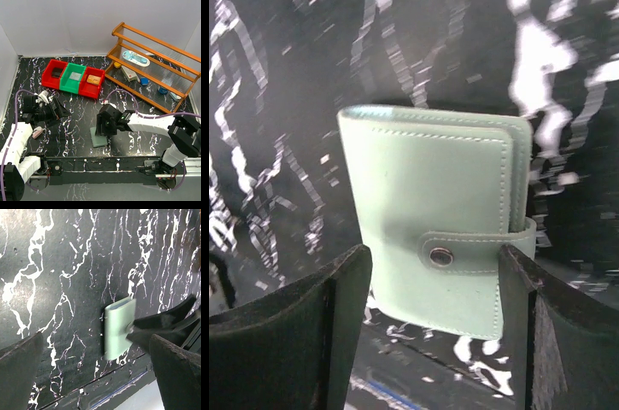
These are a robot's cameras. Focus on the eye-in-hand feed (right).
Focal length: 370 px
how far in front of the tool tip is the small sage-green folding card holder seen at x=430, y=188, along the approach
about 1.7 centimetres
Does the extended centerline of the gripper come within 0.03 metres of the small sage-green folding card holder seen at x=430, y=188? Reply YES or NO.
YES
